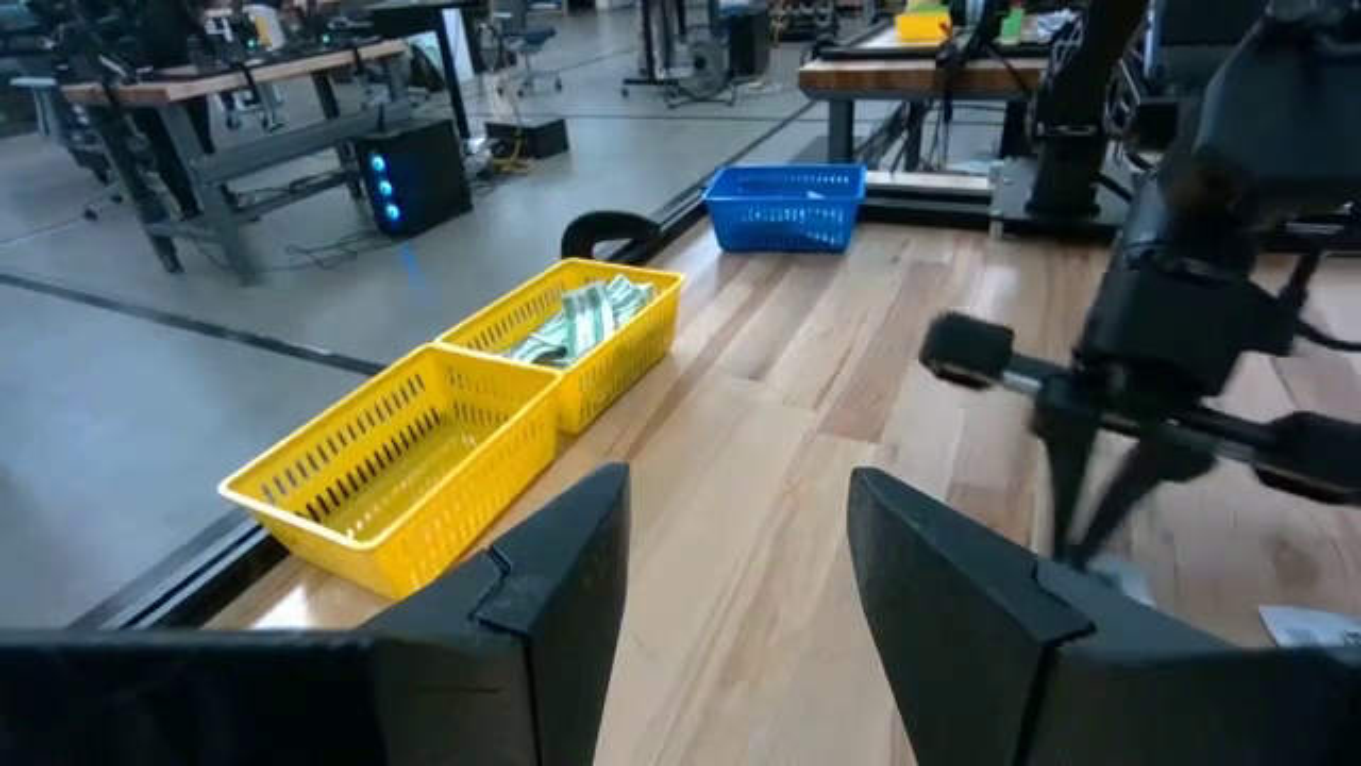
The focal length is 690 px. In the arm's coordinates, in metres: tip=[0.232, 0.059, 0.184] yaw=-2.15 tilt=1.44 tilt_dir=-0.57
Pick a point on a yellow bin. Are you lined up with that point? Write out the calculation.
Yellow bin: at (379, 490)
Where the gripper would land, going straight down: below the picture
Error right in the picture ≈ -0.208 m
Error up in the picture ≈ 0.251 m
Picture right, in the arm's axes = (cos(yaw), sin(yaw)) = (cos(-2.15), sin(-2.15)) = (-0.547, -0.837)
Picture up, in the arm's axes = (-sin(yaw), cos(yaw)) = (0.837, -0.547)
Move = error right × picture right + error up × picture up = -0.208 × (-0.547, -0.837) + 0.251 × (0.837, -0.547) = (0.324, 0.037) m
Goal = tip + move = (0.232, 0.059) + (0.324, 0.037) = (0.556, 0.096) m
Distance to move = √(0.324² + 0.037²) = 0.326 m
Lined up (within 0.02 m)? 0.326 ≥ 0.02, so no
